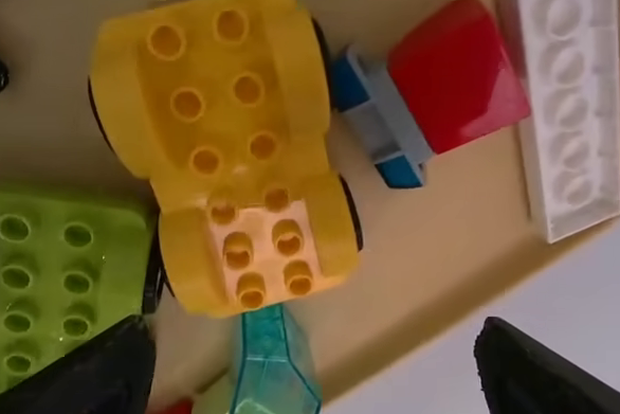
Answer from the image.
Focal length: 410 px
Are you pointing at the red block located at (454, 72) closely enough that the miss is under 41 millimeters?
no
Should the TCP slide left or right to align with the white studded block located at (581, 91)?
right
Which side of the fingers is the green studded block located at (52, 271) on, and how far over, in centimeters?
7.7 centimeters to the left
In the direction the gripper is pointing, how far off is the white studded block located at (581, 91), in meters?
about 0.066 meters
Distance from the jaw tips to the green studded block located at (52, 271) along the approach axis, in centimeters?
about 2.8 centimeters
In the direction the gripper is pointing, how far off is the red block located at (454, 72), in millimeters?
about 48 millimeters
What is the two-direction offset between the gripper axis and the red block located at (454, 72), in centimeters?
4.0 centimeters to the right, then 5.2 centimeters up
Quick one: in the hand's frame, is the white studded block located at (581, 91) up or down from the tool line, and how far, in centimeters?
4.3 centimeters up
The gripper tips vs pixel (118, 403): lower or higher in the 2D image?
higher
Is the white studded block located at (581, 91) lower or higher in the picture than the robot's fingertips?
higher
